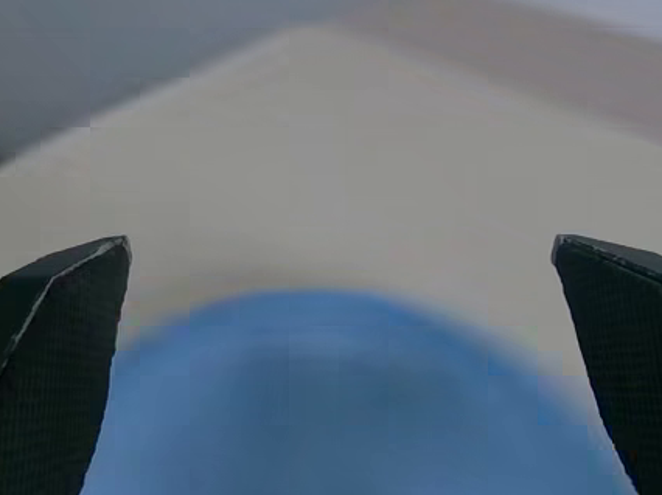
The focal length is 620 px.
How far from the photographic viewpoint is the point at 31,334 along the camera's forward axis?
66 millimetres

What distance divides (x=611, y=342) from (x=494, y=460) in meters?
0.136

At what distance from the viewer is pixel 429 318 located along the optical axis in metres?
0.243

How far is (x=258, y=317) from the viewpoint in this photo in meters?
0.237

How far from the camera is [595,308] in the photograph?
9.3 centimetres

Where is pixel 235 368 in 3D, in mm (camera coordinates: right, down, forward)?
(-35, 44, 224)

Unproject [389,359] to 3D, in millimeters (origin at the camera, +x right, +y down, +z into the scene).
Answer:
(21, 42, 237)

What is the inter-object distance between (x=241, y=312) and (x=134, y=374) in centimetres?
4.6

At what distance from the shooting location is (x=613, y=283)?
8.8 cm

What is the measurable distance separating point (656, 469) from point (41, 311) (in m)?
0.076

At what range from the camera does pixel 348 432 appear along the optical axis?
21.5 cm

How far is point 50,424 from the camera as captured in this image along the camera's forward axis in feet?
0.229

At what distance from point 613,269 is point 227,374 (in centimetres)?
16.0

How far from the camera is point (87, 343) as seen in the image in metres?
0.082

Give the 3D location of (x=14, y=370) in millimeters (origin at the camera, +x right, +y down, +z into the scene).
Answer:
(-33, 13, 62)

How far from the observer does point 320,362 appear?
23.3cm
